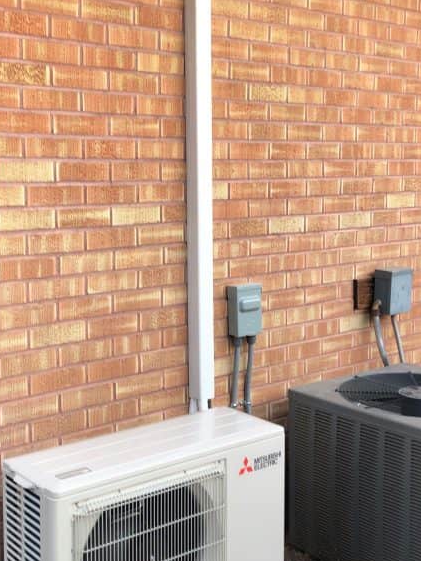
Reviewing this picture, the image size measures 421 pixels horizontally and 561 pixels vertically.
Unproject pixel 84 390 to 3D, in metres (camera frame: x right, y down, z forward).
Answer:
(-0.45, 0.39, 2.84)

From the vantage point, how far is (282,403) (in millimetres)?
3563

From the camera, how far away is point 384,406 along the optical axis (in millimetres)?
3166

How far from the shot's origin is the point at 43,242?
8.78 feet

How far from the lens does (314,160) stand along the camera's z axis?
11.8 feet

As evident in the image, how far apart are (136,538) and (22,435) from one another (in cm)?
57

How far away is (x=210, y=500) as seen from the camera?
2.49m

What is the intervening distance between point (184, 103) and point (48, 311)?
96cm

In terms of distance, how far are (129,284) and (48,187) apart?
49 centimetres

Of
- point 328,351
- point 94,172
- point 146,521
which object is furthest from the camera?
point 328,351

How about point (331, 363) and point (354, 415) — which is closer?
point (354, 415)

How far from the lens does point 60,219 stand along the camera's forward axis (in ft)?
8.92

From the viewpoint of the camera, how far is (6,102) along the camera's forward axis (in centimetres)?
253

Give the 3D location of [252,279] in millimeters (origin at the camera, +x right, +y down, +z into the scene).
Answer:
(175, -5, 3387)

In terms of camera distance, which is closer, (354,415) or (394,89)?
(354,415)

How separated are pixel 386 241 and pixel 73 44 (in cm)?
197

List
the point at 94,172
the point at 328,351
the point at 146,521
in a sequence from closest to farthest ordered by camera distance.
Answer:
the point at 146,521, the point at 94,172, the point at 328,351

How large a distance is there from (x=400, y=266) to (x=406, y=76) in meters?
0.95

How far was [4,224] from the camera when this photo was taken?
256 cm

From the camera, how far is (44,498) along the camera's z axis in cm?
217

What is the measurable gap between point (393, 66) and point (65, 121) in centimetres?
193

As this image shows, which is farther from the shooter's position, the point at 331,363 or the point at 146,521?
the point at 331,363

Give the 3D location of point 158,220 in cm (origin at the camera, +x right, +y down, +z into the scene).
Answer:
(-20, -23, 301)
